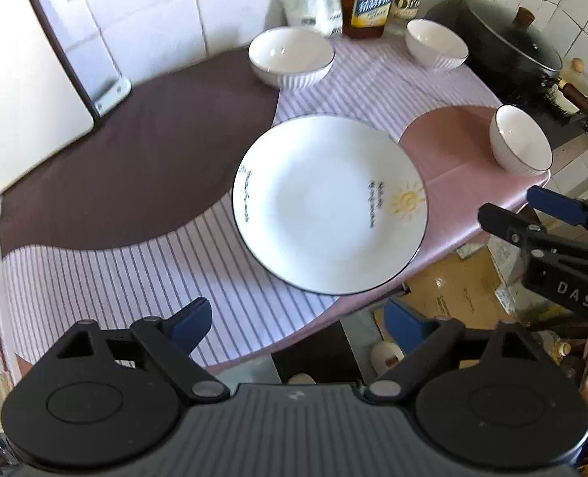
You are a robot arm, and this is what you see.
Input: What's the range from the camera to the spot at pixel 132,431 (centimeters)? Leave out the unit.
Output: 4.5
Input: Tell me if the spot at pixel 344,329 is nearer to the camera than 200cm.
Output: yes
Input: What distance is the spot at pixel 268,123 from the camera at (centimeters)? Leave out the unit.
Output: 37.5
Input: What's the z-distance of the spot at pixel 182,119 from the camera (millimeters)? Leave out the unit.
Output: 374
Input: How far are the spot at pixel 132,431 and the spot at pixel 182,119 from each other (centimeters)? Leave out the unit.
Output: 40.4
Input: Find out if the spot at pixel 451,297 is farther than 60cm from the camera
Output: yes
